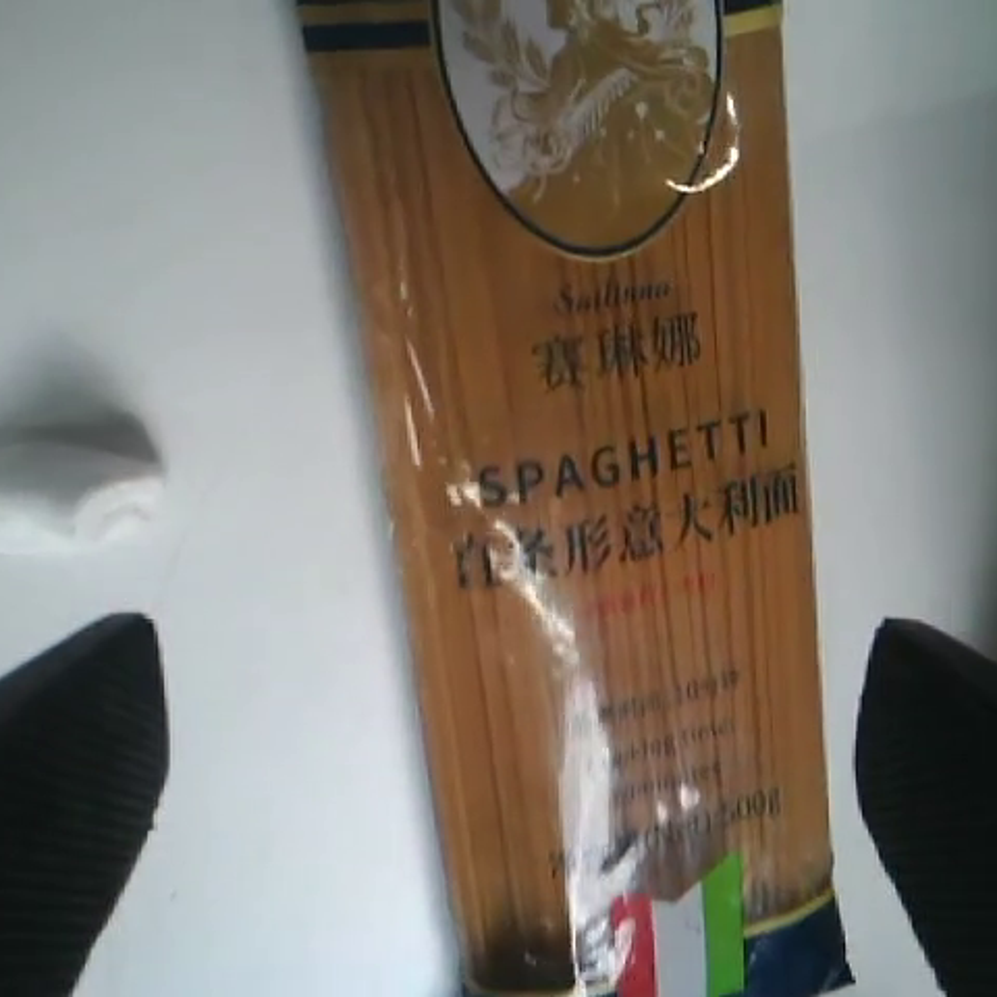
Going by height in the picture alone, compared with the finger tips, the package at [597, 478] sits higher.
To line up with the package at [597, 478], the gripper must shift right.
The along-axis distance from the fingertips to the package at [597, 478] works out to 86 mm.
